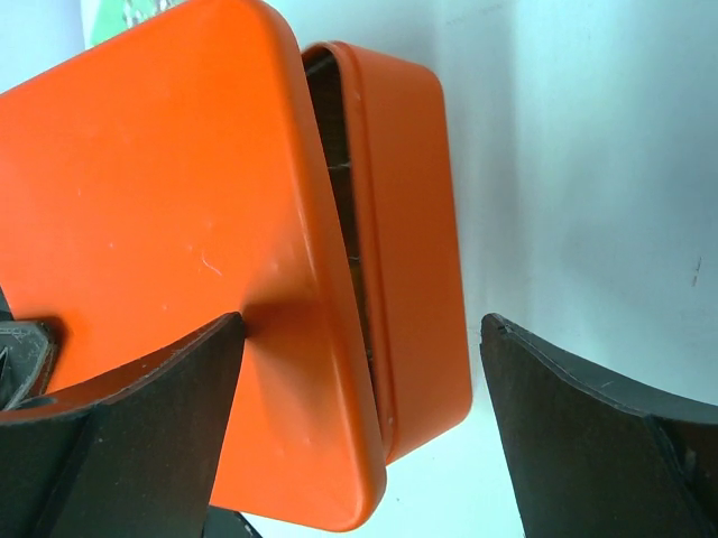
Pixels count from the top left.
farther item, the surface at [563, 479] vs the surface at [460, 36] = the surface at [460, 36]
camera range to the surface at [205, 214] = 14.3 centimetres
true distance the surface at [233, 181] to the surface at [205, 214] = 1.7 centimetres
distance from camera to the surface at [303, 434] = 14.5 centimetres
larger camera distance the surface at [233, 181] or the surface at [94, 487] = the surface at [233, 181]
the surface at [185, 379] depth (from camera) = 10.2 centimetres
